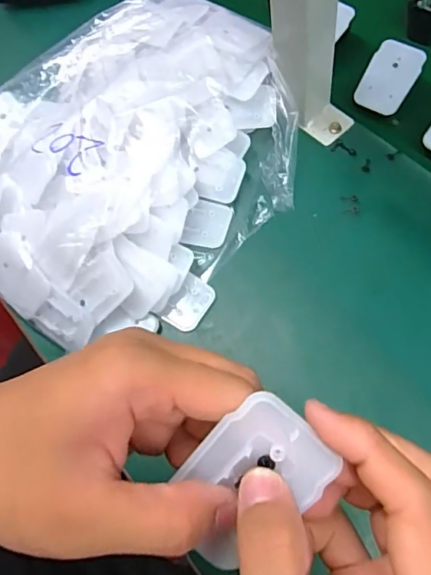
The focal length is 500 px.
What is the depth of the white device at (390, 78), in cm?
46.4
